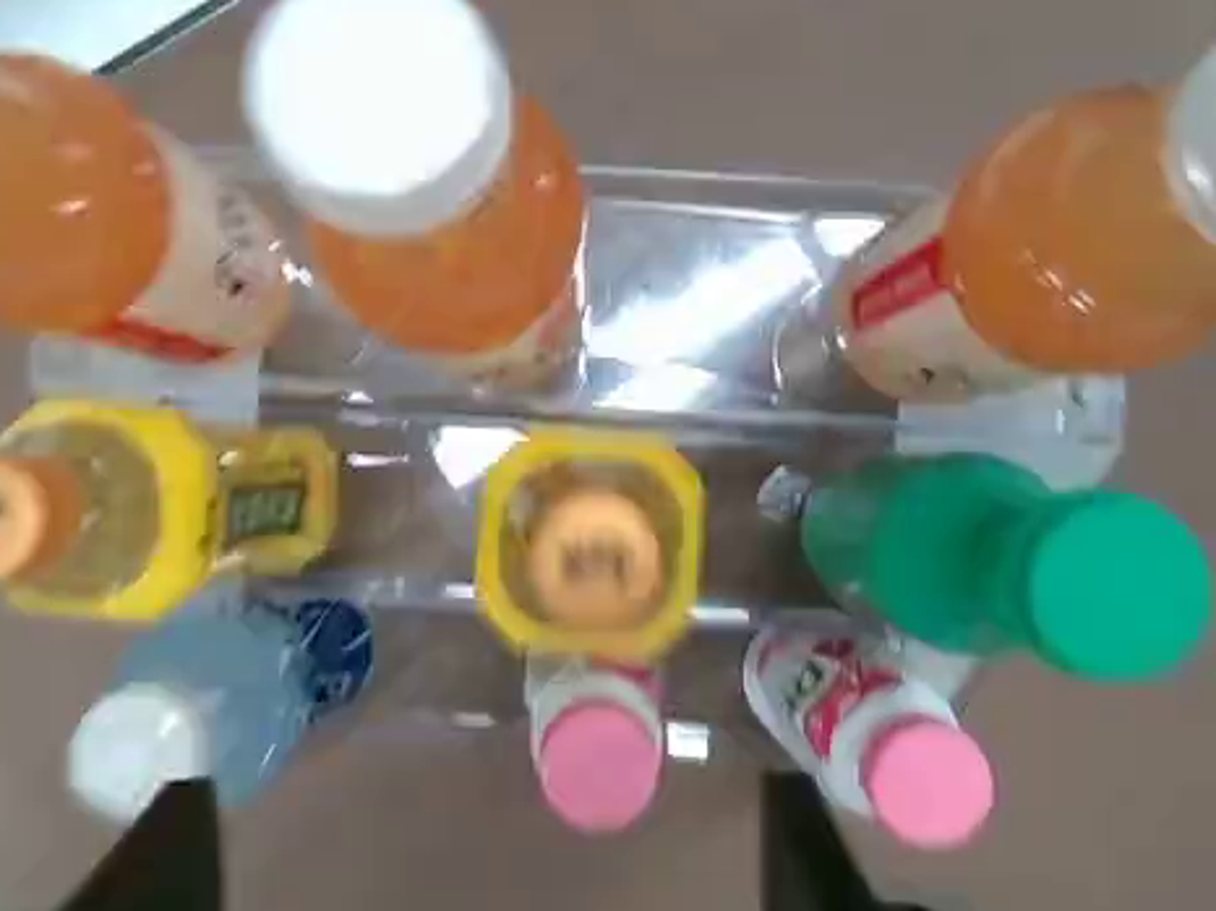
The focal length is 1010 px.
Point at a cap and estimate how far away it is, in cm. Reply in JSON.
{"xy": [374, 71], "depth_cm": 15.0}
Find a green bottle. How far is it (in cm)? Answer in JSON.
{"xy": [958, 546], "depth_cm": 28.9}
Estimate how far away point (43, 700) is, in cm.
53.9
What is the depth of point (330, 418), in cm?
44.2
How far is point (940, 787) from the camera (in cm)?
32.7
